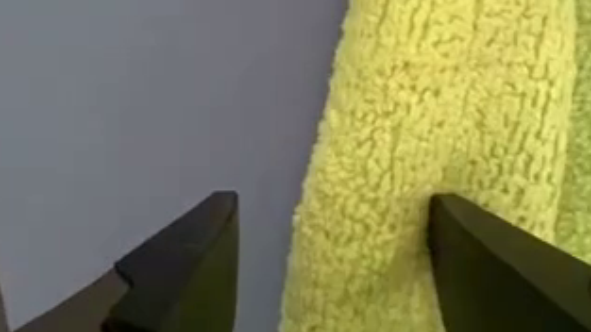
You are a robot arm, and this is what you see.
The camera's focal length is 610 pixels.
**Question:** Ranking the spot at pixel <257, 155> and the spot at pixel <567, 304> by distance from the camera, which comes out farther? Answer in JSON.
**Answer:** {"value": "spot at pixel <257, 155>"}

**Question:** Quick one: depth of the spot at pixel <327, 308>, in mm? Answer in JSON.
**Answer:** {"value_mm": 109}

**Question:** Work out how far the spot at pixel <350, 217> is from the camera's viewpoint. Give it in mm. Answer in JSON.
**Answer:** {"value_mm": 110}

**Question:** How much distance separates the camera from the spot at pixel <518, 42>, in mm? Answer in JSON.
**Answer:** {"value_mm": 113}

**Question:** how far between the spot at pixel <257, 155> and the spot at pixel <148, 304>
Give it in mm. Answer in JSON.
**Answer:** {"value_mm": 77}

